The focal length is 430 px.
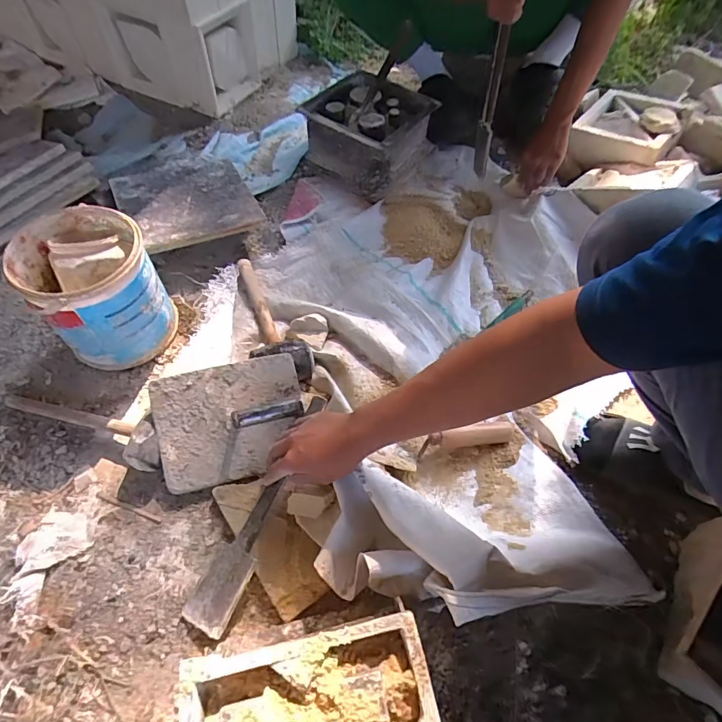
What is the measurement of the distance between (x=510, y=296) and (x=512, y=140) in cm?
51.6

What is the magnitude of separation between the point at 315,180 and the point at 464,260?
39.4cm

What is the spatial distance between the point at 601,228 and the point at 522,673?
0.520 m

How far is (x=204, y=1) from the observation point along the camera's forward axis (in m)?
0.952

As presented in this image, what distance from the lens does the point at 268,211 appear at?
0.949 meters

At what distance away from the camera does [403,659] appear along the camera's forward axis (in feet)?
1.428

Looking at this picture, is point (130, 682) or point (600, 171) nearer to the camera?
point (130, 682)

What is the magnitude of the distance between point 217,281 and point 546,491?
0.648 meters

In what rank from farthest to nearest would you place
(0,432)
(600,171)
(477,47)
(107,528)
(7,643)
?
1. (477,47)
2. (600,171)
3. (0,432)
4. (107,528)
5. (7,643)

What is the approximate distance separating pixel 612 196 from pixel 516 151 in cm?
32.9

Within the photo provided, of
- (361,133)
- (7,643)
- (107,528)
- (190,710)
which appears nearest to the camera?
(190,710)

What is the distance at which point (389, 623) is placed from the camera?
43.5 cm

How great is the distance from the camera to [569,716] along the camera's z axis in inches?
19.91

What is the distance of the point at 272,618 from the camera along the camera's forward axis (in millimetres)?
550

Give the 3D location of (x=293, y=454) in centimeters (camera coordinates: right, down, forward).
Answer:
(-8.2, 11.3, 52.1)

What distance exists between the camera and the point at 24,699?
19.18 inches

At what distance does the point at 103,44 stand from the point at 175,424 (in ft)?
3.223

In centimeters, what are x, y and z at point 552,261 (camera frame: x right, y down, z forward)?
(39.1, -20.3, 88.4)

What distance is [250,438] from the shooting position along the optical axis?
63.4 centimetres

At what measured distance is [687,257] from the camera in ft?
0.900

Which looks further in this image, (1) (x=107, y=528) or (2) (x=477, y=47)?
(2) (x=477, y=47)

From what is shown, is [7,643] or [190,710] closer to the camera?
[190,710]

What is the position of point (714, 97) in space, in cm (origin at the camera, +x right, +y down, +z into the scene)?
(97.1, -72.2, 119.0)
